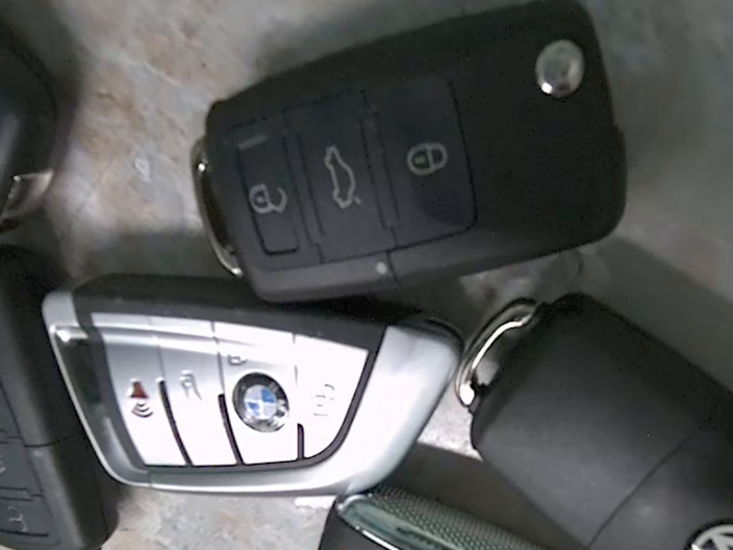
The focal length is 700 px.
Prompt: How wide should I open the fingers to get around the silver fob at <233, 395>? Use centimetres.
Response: 3.5

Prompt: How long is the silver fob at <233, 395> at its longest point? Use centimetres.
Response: 7.1

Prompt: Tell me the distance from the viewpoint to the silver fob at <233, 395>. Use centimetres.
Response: 12.4

